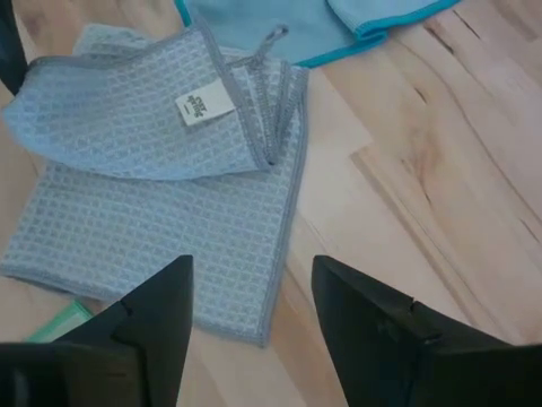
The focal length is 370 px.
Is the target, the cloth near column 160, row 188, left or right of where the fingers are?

left

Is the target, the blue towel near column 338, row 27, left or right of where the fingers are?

right

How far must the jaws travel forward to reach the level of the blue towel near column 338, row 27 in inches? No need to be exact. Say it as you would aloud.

eight inches

